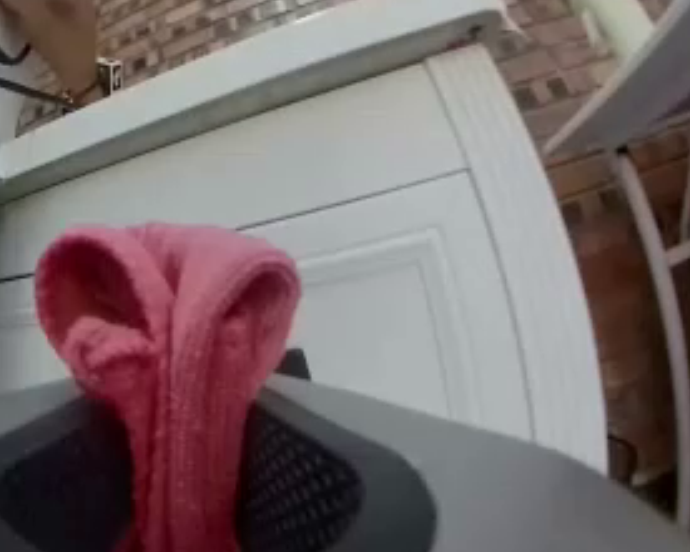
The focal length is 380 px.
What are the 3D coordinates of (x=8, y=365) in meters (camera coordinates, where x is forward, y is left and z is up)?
(0.314, 0.349, -0.124)

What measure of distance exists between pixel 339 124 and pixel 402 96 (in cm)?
5.0

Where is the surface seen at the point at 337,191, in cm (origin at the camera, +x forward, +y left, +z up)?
(26.9, 0.4, 5.8)

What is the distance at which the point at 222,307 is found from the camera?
83 millimetres

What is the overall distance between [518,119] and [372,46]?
10.9cm

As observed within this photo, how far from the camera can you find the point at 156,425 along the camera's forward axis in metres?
0.080

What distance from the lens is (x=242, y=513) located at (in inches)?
4.01

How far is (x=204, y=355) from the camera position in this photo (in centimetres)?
8.0

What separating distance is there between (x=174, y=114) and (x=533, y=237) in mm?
265

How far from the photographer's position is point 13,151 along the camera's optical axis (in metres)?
0.280

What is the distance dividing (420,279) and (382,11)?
0.183 meters

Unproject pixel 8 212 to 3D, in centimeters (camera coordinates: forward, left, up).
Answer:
(32.8, 39.2, 5.8)

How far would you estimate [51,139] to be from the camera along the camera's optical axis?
0.901ft

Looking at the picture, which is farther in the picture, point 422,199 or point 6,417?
point 422,199

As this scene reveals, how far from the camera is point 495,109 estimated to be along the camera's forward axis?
25.4cm

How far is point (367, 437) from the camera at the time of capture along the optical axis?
0.265ft

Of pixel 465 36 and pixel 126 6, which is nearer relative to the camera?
pixel 465 36

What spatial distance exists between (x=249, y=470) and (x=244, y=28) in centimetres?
102.4

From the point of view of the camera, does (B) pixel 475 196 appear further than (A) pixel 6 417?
Yes

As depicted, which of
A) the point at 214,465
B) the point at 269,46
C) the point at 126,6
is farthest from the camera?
the point at 126,6

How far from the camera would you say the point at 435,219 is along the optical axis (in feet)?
0.847

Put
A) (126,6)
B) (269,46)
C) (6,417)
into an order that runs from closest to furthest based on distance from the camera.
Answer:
(6,417) → (269,46) → (126,6)

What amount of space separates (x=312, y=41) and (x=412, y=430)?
0.833 feet
